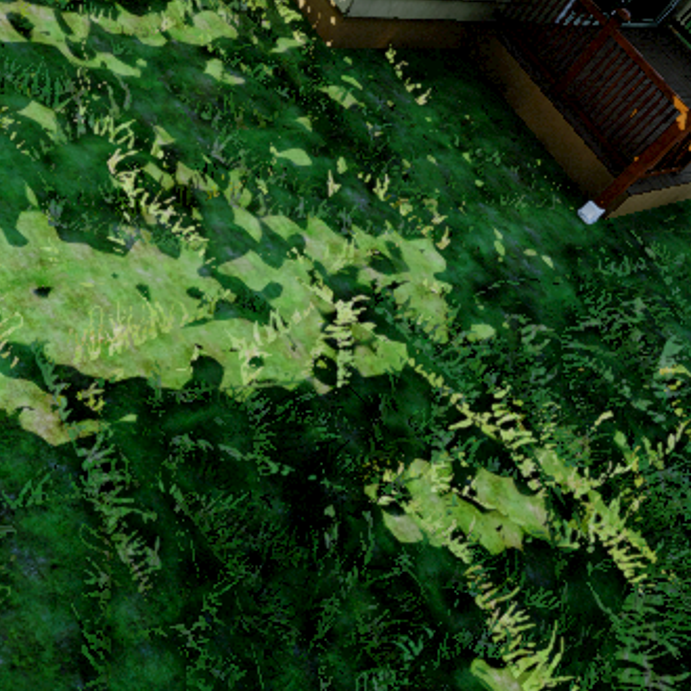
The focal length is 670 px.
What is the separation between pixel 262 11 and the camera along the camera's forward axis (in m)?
8.15

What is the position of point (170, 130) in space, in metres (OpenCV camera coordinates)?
(-1.60, -1.87, 6.22)

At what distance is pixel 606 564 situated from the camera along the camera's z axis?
5.70 meters

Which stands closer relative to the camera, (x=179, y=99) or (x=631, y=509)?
(x=631, y=509)

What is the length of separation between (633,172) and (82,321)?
21.2 feet

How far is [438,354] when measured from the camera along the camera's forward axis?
599cm

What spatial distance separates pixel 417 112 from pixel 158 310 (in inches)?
187

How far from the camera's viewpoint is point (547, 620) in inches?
199

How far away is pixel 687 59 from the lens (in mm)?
12680

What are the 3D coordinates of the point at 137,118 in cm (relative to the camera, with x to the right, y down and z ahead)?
(-187, -196, 610)

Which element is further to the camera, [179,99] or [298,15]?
[298,15]

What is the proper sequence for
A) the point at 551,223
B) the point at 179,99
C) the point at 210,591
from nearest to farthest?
the point at 210,591 → the point at 179,99 → the point at 551,223

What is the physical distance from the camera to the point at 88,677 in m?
3.23

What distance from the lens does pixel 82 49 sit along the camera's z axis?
6.16 m

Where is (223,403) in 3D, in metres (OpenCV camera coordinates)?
(-0.90, 0.43, 4.75)

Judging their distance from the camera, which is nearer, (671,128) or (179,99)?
(179,99)

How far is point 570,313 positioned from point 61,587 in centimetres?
588

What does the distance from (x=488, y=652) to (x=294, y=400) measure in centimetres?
222

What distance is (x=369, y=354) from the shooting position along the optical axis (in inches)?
228

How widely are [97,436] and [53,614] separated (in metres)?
1.15

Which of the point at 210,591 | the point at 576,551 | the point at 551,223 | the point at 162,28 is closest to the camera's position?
the point at 210,591

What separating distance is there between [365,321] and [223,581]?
2.80 metres

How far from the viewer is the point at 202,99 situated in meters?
6.70
